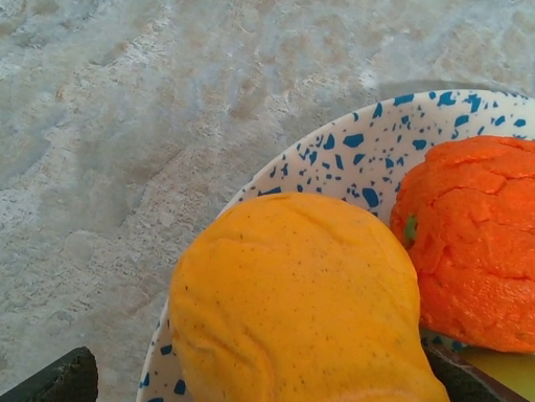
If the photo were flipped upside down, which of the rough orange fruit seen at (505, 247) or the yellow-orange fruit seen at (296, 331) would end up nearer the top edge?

the yellow-orange fruit

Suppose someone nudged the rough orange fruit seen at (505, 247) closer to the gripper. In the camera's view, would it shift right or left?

left

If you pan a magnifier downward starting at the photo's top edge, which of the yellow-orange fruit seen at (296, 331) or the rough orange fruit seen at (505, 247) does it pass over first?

the rough orange fruit

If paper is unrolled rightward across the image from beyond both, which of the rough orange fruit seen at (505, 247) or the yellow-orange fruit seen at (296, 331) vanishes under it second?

the rough orange fruit

